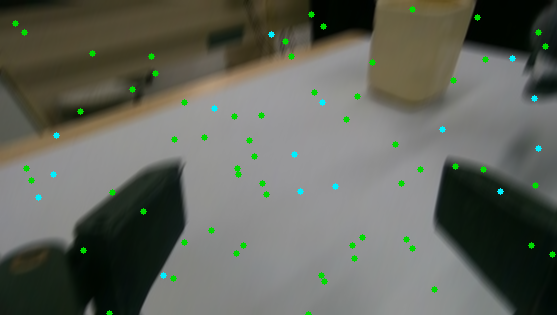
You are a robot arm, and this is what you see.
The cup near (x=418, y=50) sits 296 millimetres from the camera.
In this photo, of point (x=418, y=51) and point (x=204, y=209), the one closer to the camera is point (x=204, y=209).
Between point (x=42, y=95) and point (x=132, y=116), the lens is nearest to point (x=132, y=116).
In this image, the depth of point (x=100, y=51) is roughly 1170 millimetres.
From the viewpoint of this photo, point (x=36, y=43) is 1038 millimetres away.
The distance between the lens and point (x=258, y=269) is 189 millimetres.
